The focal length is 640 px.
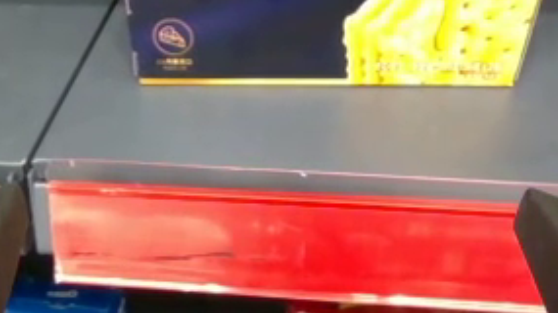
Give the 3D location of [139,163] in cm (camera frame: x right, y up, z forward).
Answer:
(-5.7, -0.3, 25.7)

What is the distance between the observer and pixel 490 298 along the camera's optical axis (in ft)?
0.879

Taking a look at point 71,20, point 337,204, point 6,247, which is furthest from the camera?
point 71,20

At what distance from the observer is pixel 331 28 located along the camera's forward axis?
0.998 feet

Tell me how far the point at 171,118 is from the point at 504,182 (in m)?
0.142

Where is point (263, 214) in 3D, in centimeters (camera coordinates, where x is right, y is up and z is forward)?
(-0.7, -2.3, 25.1)

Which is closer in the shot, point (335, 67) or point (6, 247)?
point (6, 247)

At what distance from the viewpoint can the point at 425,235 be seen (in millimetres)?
256

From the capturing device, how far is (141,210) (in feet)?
0.821

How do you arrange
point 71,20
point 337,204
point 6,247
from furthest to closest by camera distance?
point 71,20
point 337,204
point 6,247

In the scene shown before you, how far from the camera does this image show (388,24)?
306mm

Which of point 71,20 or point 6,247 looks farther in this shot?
point 71,20

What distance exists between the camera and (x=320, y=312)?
1.903 ft

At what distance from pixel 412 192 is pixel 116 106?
135 mm

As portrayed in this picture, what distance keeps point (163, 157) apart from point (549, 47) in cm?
21.6

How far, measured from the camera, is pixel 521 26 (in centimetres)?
31.6

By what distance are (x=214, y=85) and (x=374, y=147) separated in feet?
0.279

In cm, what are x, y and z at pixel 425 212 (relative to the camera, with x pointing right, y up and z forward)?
(5.7, -2.2, 25.3)

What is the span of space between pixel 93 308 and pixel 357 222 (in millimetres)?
360

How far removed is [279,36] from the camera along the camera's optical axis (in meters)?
0.304

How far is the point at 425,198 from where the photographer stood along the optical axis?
10.26 inches

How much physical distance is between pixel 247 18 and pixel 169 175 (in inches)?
3.34
